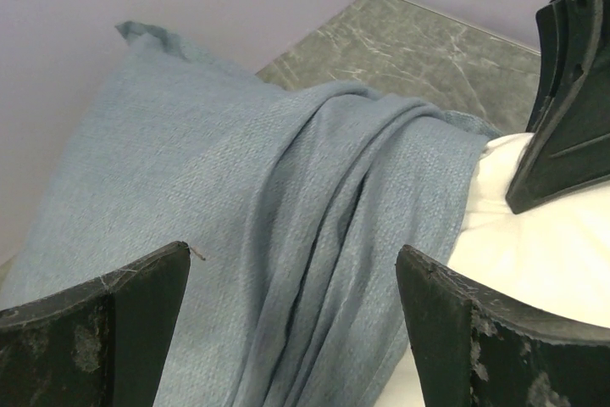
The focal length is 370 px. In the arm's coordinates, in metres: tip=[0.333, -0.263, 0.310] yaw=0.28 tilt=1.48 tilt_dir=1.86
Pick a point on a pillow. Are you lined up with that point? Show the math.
Pillow: at (574, 246)
Spot straight below the gripper: (306, 295)
Offset right in the picture ≈ 0.141 m
Offset up in the picture ≈ 0.020 m
Picture right, in the arm's axes = (cos(yaw), sin(yaw)) = (cos(0.28), sin(0.28)) = (0.961, 0.276)
Picture up, in the arm's axes = (-sin(yaw), cos(yaw)) = (-0.276, 0.961)
Move = offset right * picture right + offset up * picture up = 0.141 * (0.961, 0.276) + 0.020 * (-0.276, 0.961) = (0.130, 0.058) m
New position = tip + move = (0.333, -0.263) + (0.130, 0.058) = (0.463, -0.205) m
Length of the move = sqrt(0.130^2 + 0.058^2) = 0.142 m
Lined up (within 0.02 m)? 0.142 >= 0.02, so no
